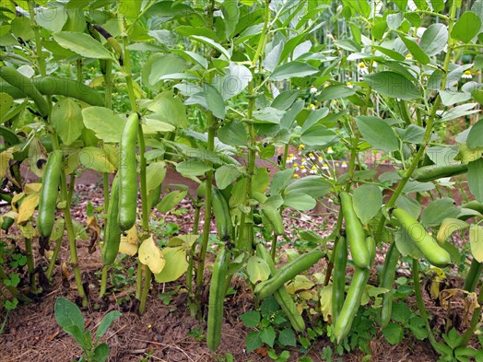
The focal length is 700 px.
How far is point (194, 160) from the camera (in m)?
1.156
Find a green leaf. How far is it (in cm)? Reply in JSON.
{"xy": [82, 44], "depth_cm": 108.1}
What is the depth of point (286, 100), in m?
1.150
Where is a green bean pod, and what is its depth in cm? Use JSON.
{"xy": [128, 173], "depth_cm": 107.6}
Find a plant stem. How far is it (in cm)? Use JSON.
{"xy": [421, 300], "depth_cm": 129.7}
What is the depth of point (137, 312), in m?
1.343
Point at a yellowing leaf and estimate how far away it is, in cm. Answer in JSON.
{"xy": [482, 244], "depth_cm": 109.8}
